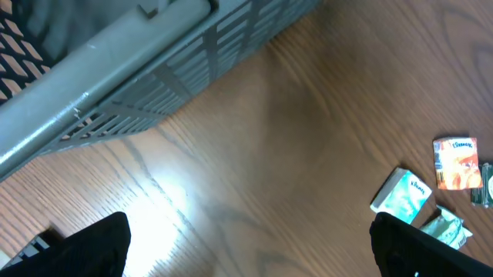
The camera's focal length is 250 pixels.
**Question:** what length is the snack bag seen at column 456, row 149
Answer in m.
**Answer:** 0.075

